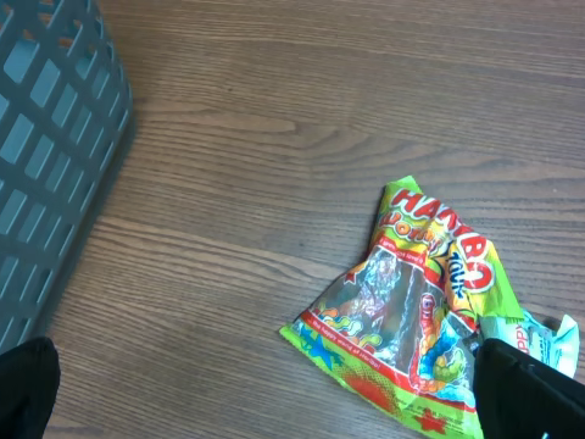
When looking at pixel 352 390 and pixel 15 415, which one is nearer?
pixel 15 415

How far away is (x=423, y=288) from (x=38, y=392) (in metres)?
0.246

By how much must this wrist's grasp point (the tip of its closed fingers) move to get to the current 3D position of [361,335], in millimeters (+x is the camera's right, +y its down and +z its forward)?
(55, 45, 179)

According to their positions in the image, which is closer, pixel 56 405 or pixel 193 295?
pixel 56 405

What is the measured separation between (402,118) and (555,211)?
14.3 centimetres

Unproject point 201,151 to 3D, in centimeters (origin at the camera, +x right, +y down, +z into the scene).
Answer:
(-8.4, -6.2, 35.6)

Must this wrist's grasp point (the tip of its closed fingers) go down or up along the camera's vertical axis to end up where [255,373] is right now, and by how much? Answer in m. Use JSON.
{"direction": "down", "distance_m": 0.083}

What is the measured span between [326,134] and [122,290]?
0.222m

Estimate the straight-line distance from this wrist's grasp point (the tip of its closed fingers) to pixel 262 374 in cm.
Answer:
22.0

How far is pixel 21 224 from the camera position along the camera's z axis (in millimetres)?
226

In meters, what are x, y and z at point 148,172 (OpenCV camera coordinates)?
(-0.132, -0.043, 0.351)

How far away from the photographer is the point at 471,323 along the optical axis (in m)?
0.265

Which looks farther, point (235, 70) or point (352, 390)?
point (235, 70)

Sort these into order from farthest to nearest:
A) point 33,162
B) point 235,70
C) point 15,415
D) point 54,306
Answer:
point 235,70, point 54,306, point 33,162, point 15,415

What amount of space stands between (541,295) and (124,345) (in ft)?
1.066

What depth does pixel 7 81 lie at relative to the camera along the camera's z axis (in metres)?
0.188

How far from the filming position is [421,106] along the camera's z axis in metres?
0.366

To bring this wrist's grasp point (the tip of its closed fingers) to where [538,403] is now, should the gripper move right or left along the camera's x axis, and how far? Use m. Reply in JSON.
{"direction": "right", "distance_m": 0.047}

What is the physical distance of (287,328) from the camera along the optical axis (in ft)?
0.982

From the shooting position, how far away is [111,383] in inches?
11.68

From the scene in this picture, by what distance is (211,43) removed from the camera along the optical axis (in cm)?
39.5

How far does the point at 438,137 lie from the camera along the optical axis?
35.6 centimetres

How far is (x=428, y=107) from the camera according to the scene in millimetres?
365

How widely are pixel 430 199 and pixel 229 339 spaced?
0.188m

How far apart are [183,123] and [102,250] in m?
0.137

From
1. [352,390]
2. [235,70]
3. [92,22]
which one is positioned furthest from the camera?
[235,70]

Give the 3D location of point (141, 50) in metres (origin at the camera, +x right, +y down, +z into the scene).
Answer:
(-0.155, -0.174, 0.395)
